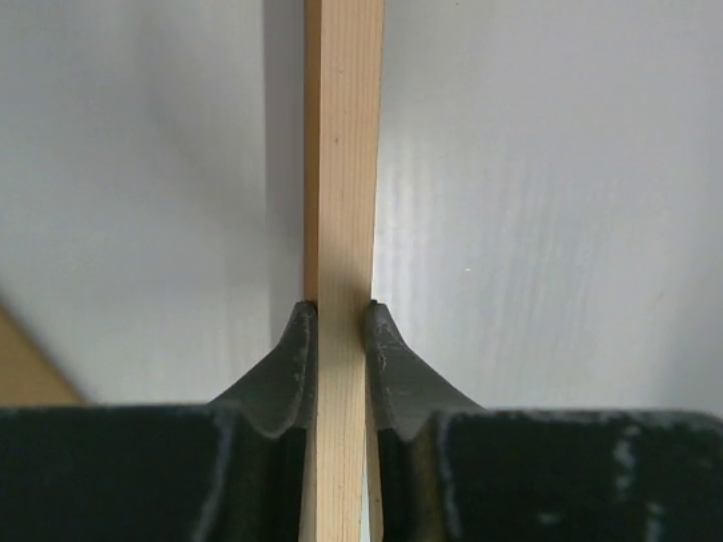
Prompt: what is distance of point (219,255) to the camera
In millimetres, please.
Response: About 151 millimetres from the camera.

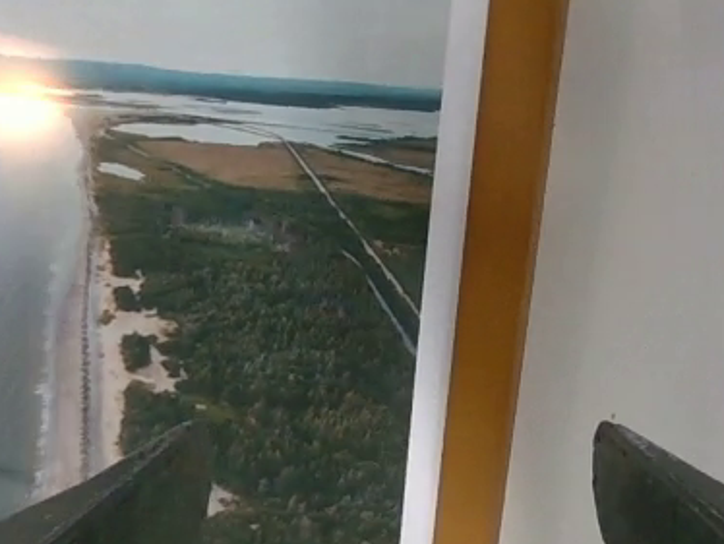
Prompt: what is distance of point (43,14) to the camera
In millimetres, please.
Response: About 285 millimetres from the camera.

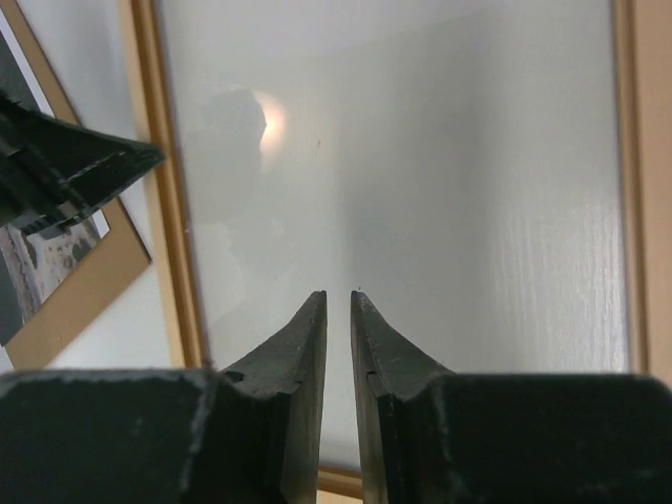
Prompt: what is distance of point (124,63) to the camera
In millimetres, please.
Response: About 351 millimetres from the camera.

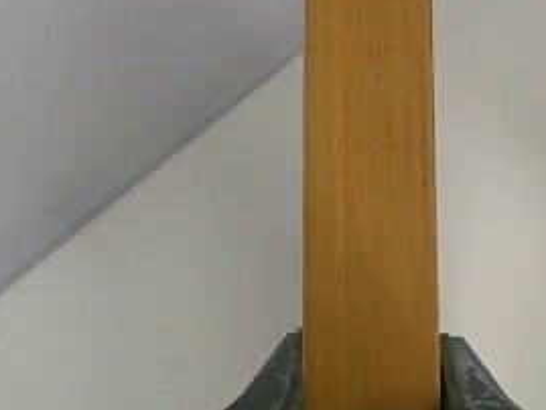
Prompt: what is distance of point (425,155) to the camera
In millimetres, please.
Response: About 117 millimetres from the camera.

